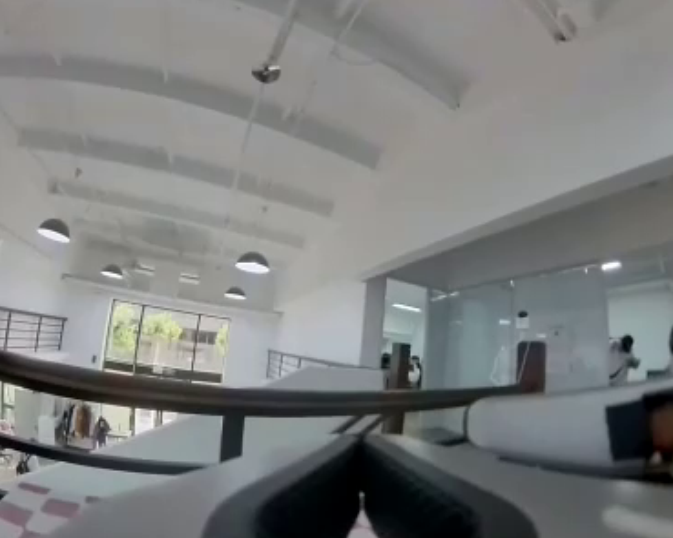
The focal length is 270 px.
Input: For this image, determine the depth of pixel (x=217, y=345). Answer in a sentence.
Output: Pixel (x=217, y=345) is at a depth of 498.0 centimeters.
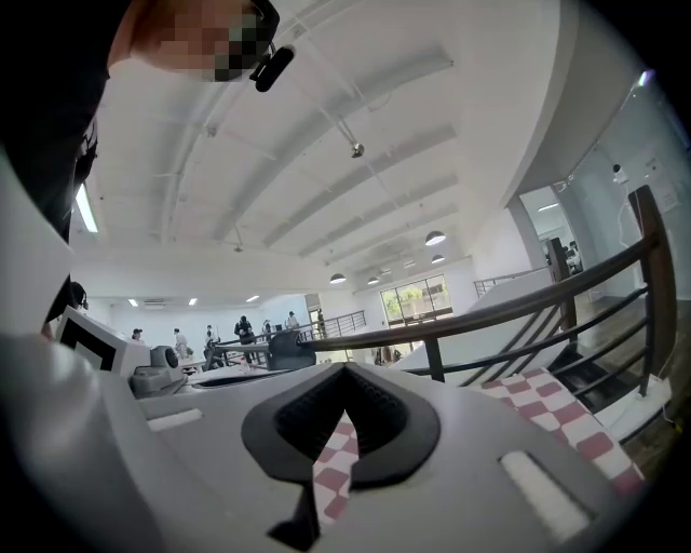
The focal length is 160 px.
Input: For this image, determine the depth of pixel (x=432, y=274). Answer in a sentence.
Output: Pixel (x=432, y=274) is at a depth of 464.2 centimeters.
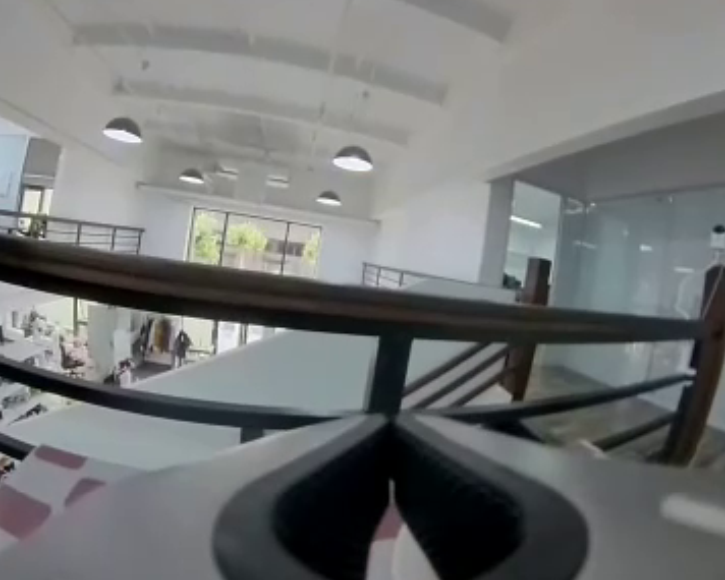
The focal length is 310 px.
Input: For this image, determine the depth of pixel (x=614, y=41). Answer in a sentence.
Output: Pixel (x=614, y=41) is at a depth of 126.4 centimeters.
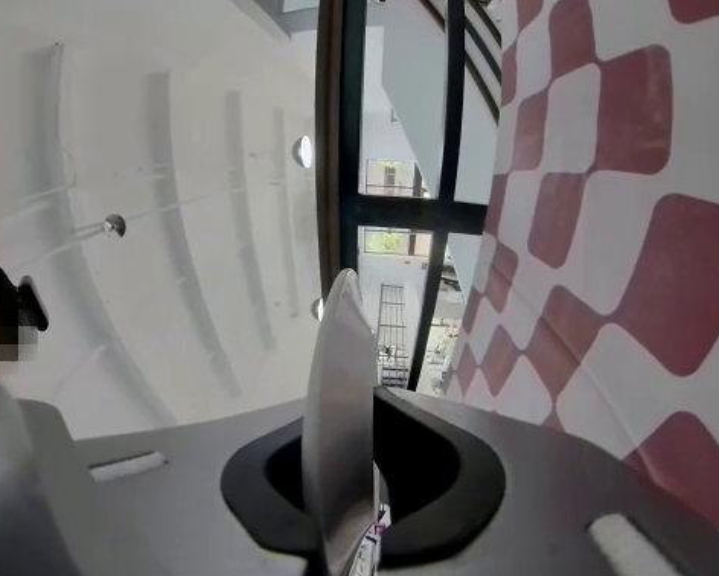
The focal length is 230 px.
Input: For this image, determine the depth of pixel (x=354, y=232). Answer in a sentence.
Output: Pixel (x=354, y=232) is at a depth of 42.6 centimeters.
